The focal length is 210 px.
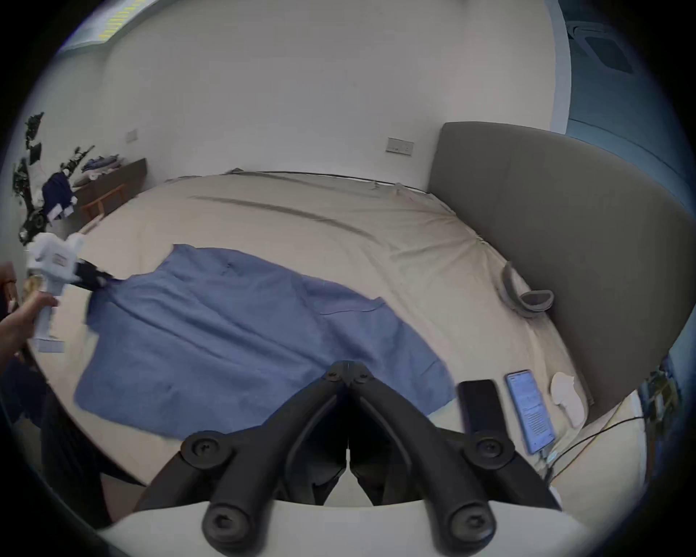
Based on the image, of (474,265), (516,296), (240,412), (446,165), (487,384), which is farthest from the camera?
(446,165)

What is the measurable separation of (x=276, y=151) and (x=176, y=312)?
1215mm

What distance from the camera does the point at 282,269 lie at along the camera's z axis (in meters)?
0.395

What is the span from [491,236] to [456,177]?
426mm

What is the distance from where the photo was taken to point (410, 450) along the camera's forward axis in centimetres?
4.6

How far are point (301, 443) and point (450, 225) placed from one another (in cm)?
88.2

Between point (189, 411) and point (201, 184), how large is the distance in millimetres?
1188

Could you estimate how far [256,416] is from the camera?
0.634 feet

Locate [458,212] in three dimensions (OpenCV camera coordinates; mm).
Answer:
(548, -331, 898)

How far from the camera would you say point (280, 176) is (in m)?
1.020

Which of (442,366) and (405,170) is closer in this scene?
(442,366)

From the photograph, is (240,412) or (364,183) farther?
(364,183)

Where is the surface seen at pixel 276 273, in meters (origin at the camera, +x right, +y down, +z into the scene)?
(-0.141, -0.010, 0.388)

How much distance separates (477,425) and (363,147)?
137.7cm

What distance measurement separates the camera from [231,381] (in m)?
0.220

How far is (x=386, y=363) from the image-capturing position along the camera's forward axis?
0.888 feet

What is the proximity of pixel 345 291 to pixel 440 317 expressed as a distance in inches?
7.47

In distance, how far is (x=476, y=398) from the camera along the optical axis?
23.6cm

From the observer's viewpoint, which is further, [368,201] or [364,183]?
[364,183]

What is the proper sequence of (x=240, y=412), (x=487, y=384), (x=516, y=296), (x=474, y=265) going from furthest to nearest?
(x=474, y=265), (x=516, y=296), (x=487, y=384), (x=240, y=412)

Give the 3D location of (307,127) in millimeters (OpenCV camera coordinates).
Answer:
(-247, -928, 1025)

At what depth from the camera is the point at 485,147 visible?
629 mm

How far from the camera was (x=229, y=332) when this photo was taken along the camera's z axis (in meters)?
0.276
